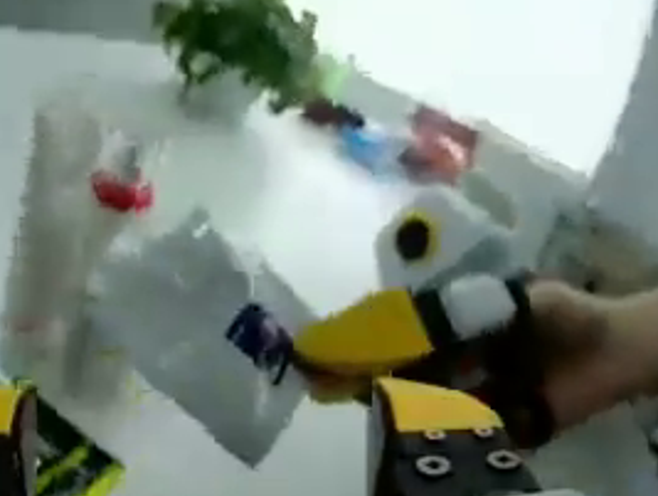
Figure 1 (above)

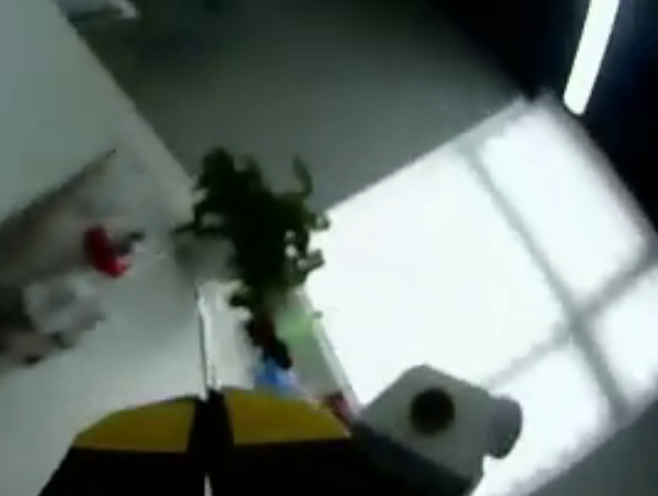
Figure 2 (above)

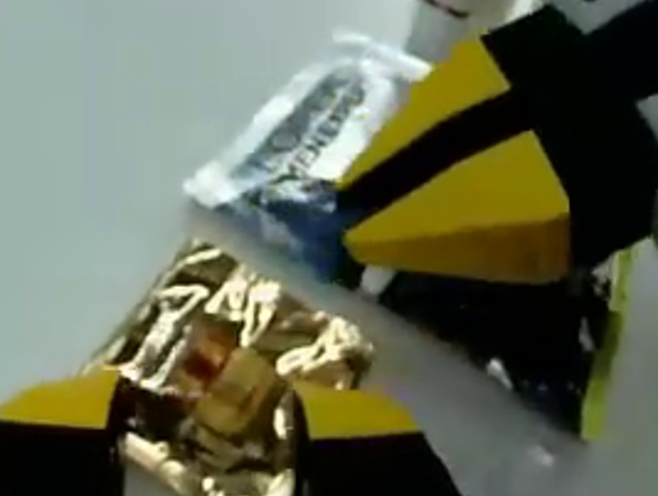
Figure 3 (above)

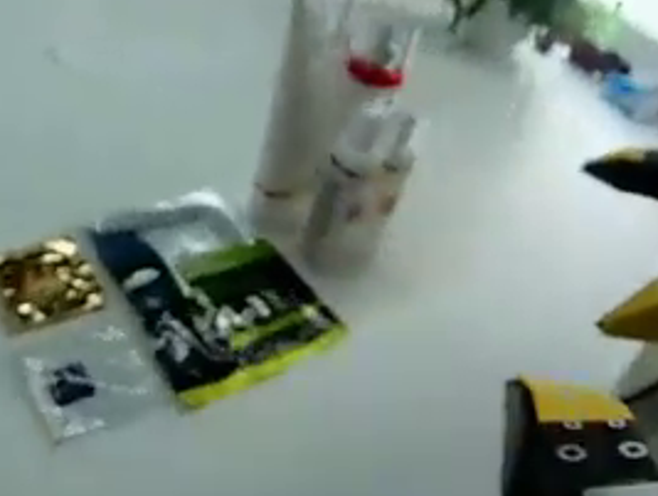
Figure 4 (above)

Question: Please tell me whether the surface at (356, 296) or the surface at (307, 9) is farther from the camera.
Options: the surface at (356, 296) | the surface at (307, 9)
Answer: the surface at (356, 296)

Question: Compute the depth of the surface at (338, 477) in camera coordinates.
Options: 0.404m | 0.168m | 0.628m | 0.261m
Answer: 0.261m

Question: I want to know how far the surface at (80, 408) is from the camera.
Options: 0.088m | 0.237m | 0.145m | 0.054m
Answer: 0.237m

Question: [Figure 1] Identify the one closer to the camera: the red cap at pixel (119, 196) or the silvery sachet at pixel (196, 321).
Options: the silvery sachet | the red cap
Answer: the silvery sachet

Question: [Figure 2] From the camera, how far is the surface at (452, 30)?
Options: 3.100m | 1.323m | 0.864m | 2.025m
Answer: 3.100m

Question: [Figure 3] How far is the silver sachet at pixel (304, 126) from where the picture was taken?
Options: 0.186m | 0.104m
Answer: 0.186m

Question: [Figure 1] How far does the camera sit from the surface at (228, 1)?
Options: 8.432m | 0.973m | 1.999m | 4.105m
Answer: 0.973m

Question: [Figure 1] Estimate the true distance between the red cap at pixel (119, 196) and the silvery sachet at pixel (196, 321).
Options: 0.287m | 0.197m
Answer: 0.197m

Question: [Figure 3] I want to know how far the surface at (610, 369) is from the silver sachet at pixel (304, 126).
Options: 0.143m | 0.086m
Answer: 0.143m

